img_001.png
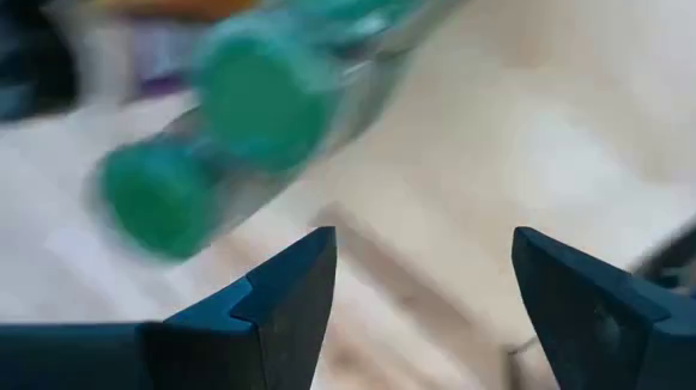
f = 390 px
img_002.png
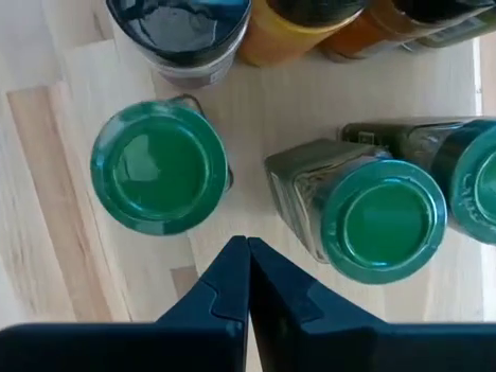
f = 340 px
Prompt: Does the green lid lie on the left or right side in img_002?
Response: right

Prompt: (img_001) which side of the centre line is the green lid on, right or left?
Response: left

